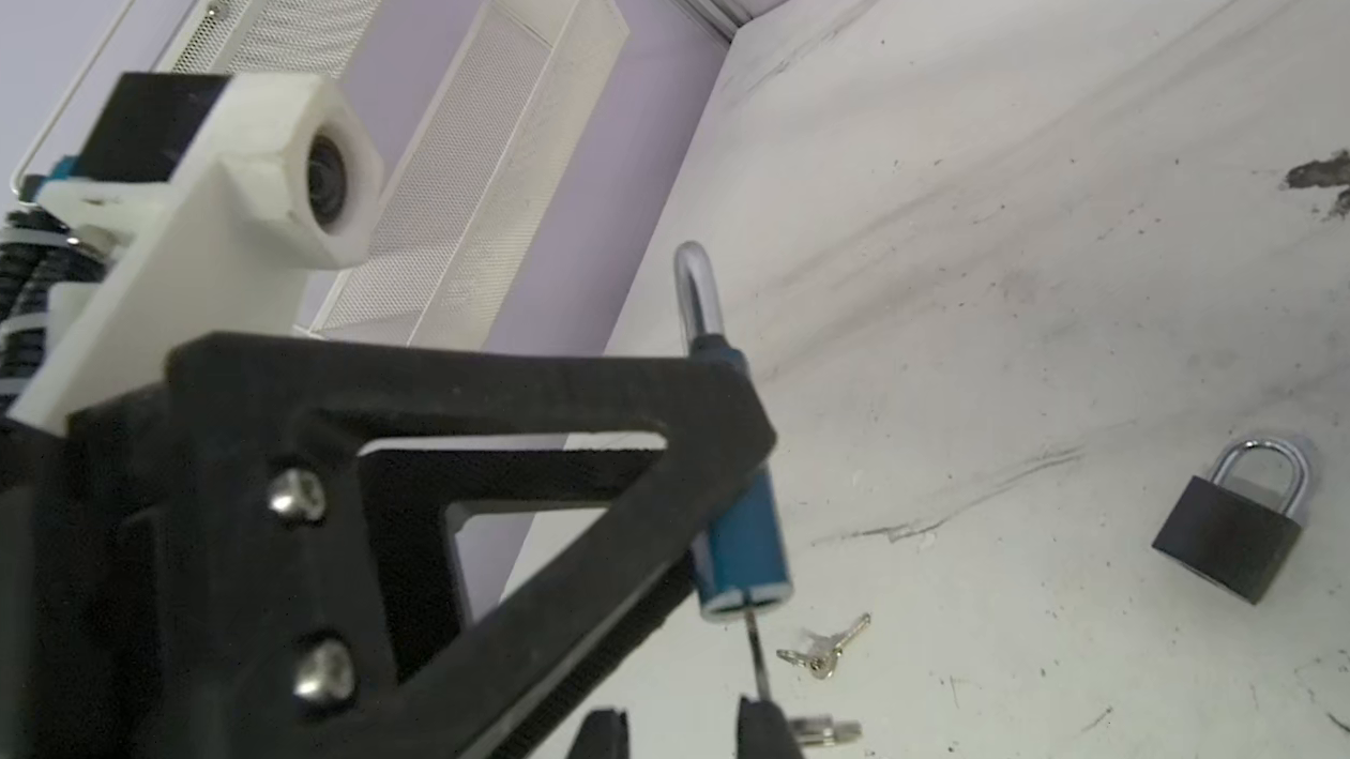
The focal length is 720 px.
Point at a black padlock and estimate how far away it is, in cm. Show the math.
Location: (1232, 539)
Edges: (1203, 576), (1285, 439)
Apparent size = √((1285 - 1203)² + (576 - 439)²) = 160 px
Real size ≈ 5.2 cm
Distance from the camera = focal length × real size / apparent size = 720 × 5.2 / 160 = 23.4 cm
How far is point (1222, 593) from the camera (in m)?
0.24
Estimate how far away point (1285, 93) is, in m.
0.30
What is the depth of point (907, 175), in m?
0.46
